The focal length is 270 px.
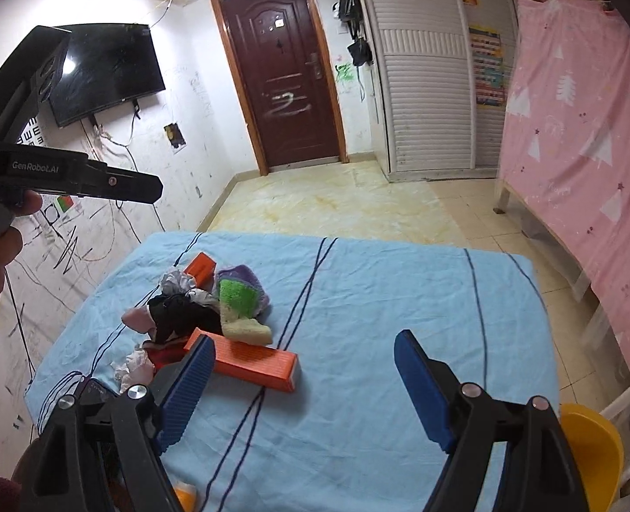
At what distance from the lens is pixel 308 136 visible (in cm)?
247.2

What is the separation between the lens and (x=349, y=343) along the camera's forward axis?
0.212 metres

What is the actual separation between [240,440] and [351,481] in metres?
0.083

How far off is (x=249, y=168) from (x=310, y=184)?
787mm

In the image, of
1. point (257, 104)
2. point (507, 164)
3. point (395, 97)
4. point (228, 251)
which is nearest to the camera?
point (228, 251)

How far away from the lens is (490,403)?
0.061 m

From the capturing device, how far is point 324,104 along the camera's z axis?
226.7cm

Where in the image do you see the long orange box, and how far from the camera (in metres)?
(253,361), 0.179 metres

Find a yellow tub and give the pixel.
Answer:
(587, 447)

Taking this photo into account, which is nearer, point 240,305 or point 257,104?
point 240,305

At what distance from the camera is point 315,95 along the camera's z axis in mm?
2213

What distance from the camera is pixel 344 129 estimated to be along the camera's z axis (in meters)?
2.399

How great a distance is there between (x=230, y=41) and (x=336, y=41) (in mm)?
951

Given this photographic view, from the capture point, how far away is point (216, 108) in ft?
7.249

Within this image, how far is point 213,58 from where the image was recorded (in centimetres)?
188.5

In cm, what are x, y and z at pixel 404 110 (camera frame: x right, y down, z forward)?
(67.2, -107.3, 171.3)

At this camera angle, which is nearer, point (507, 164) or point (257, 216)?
point (507, 164)

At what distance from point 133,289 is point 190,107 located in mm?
2120

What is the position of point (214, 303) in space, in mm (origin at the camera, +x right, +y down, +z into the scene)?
(-87, 41, 220)
